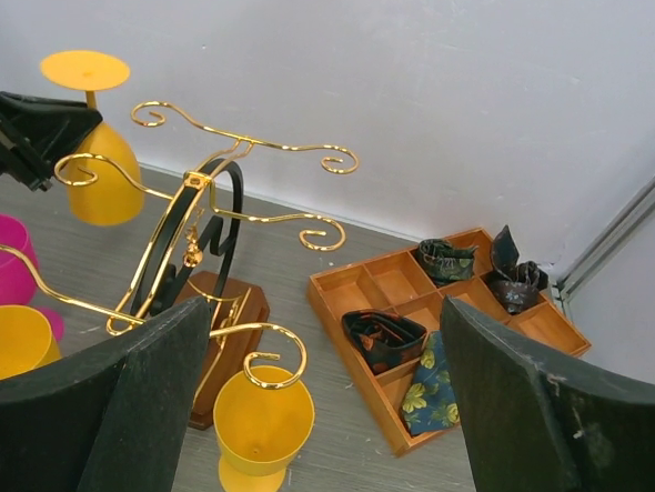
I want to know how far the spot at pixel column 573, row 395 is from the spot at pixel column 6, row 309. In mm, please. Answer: ~452 mm.
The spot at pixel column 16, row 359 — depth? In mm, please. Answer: ~414 mm.
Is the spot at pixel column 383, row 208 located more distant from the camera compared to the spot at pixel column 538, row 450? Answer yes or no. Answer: Yes.
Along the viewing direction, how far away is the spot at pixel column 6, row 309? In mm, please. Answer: ~382 mm.
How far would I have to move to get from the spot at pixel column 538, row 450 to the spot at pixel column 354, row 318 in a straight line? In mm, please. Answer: ~488 mm.
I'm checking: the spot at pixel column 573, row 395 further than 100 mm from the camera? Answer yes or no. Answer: No.
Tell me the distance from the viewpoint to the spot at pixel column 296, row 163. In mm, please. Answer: ~753 mm.
